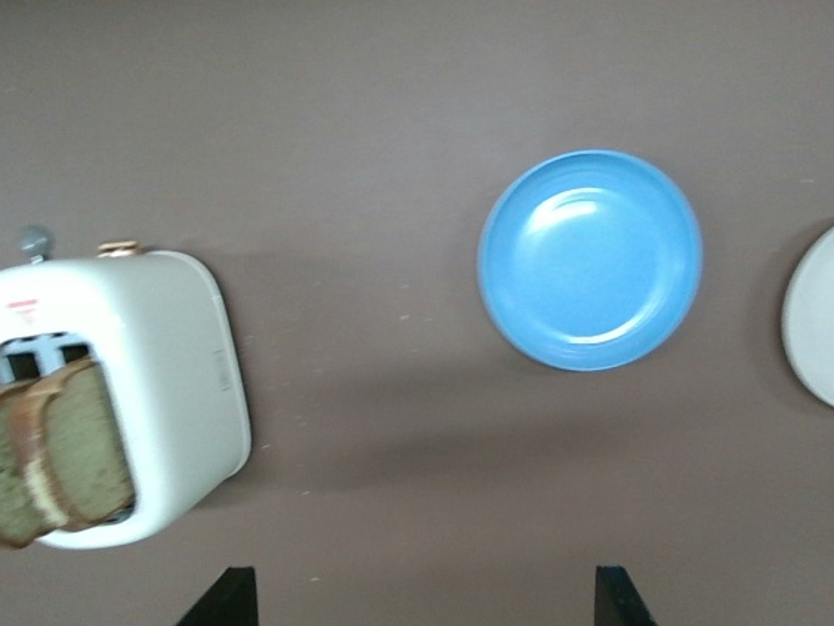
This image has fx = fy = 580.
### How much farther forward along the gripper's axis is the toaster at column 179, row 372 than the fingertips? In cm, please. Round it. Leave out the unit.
30

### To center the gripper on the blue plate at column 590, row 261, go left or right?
right

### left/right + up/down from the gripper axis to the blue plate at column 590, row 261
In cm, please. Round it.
13 right, 12 up

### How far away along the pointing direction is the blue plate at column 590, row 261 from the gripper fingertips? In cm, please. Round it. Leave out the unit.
38

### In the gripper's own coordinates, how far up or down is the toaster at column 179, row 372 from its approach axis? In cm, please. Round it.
3 up

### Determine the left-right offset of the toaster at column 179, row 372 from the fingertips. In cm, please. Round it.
22 left

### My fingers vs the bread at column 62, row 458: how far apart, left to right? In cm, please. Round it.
26 left

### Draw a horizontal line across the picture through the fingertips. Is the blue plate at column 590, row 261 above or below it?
above

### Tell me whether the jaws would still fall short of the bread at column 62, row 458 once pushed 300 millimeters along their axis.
no

